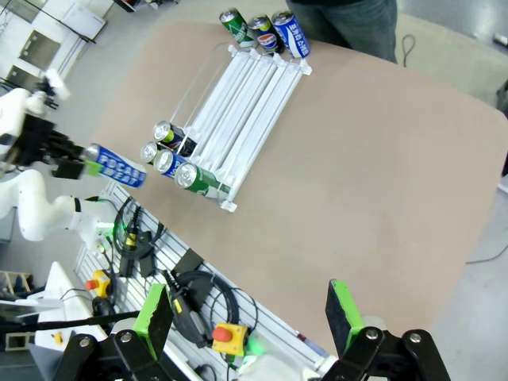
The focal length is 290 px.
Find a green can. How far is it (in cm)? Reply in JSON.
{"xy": [194, 178], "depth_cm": 52.2}
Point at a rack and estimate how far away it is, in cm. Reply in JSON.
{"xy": [233, 117], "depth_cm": 68.0}
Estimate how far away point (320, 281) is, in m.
0.526
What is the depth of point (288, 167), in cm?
60.1
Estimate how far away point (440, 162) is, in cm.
46.8
